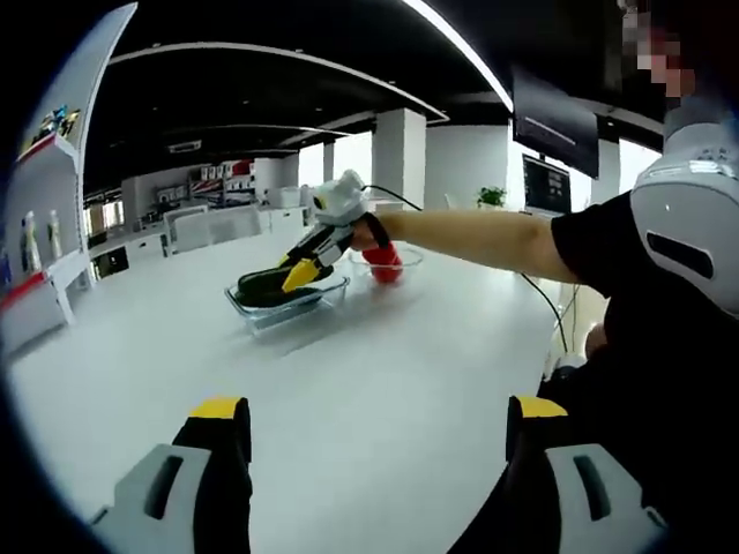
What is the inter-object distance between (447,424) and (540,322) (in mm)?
302

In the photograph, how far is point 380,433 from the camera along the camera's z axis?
198 mm

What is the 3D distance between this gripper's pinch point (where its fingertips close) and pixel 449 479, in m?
0.132

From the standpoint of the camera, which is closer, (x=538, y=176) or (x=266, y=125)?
(x=538, y=176)

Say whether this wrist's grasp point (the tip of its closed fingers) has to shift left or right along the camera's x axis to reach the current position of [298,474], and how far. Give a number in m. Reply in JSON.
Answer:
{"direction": "left", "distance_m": 0.064}

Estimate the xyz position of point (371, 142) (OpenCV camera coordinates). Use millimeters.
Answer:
(-155, -3165, 4944)

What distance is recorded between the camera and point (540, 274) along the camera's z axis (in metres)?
0.310

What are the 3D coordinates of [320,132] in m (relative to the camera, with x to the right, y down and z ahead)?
(-1.426, -3.693, 5.128)

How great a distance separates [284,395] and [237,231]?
1.049m

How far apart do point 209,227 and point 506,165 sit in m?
4.624

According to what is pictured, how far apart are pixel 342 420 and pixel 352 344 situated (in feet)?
0.429

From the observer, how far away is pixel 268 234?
108.1cm

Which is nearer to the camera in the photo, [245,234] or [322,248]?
[322,248]

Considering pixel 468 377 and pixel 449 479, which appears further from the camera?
pixel 468 377

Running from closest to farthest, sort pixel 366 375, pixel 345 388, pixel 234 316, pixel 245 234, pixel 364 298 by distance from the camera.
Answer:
pixel 345 388, pixel 366 375, pixel 234 316, pixel 364 298, pixel 245 234

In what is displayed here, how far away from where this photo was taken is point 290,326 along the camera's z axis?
36.7 centimetres

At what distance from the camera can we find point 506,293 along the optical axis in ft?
1.644

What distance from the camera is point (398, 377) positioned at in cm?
27.2

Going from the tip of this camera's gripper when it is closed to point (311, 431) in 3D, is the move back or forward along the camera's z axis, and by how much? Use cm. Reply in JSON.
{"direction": "forward", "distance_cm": 7.1}

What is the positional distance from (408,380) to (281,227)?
8.122ft

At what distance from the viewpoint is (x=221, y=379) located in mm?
239

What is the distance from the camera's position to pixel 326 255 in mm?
348

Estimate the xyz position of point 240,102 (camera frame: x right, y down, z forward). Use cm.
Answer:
(-234.7, -306.2, 282.9)

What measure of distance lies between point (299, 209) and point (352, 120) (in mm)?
3318

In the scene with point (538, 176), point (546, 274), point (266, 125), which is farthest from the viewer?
point (266, 125)

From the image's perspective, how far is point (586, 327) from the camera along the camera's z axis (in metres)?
1.649

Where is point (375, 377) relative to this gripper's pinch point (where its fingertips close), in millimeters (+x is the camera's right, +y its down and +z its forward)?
(0, 63, 147)
